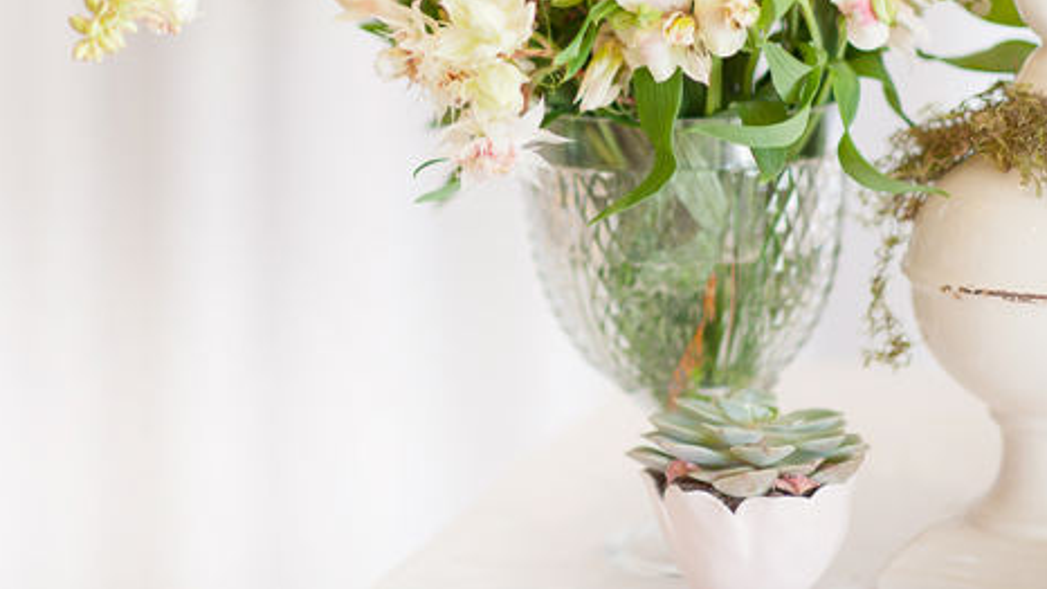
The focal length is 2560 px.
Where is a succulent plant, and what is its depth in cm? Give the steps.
Pixel: (749, 446)
Edge pixels: (634, 448), (866, 452)
Apparent span = √((866 - 634)² + (452 - 448)²) = 232 px
Actual span ≈ 11.1 cm
Depth = focal length · actual span / apparent span = 2560 · 11.1 / 232 = 122.5 cm
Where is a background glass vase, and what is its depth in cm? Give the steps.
Pixel: (684, 257)
Edge pixels: (531, 225), (830, 282)
Apparent span = √((830 - 531)² + (282 - 225)²) = 304 px
Actual span ≈ 16.4 cm
Depth = focal length · actual span / apparent span = 2560 · 16.4 / 304 = 138.1 cm
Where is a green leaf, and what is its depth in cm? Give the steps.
Pixel: (659, 133)
Edge pixels: (636, 203), (672, 75)
Apparent span = √((672 - 636)² + (203 - 75)²) = 133 px
Actual span ≈ 6.5 cm
Depth = focal length · actual span / apparent span = 2560 · 6.5 / 133 = 125.1 cm
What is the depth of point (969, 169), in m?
1.263
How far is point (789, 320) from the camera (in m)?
1.412
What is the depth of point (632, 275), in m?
1.373
